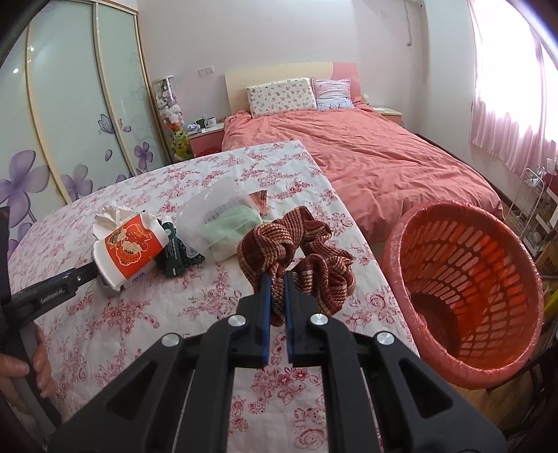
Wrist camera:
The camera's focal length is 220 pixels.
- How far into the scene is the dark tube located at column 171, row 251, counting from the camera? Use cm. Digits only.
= 21.9
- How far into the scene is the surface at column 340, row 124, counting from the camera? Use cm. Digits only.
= 150.4
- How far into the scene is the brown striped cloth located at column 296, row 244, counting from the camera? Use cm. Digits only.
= 14.4
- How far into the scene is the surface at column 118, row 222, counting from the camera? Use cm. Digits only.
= 24.9
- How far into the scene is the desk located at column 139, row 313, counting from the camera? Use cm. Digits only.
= 17.5
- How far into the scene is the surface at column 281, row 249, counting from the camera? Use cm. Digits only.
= 13.0
